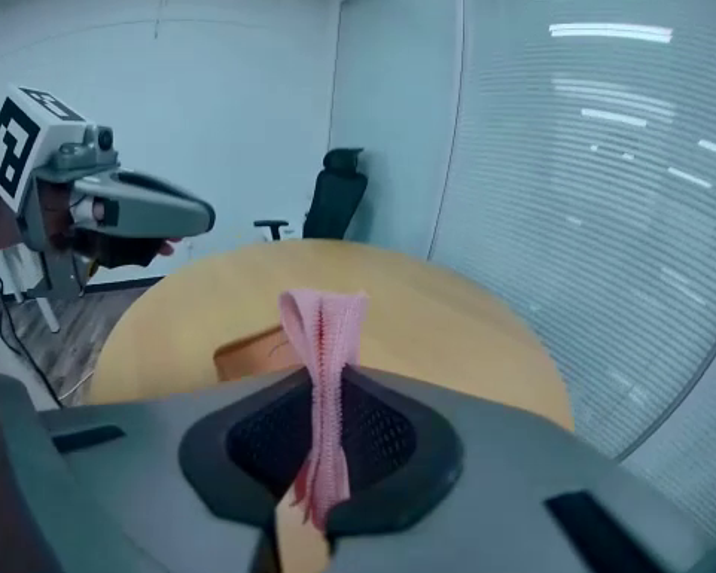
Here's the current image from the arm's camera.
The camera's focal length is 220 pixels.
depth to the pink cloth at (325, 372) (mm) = 96
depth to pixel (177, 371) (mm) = 291
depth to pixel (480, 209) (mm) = 787
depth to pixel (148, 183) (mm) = 124
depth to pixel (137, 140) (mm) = 987
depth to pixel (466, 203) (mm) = 825
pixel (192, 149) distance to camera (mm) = 1237
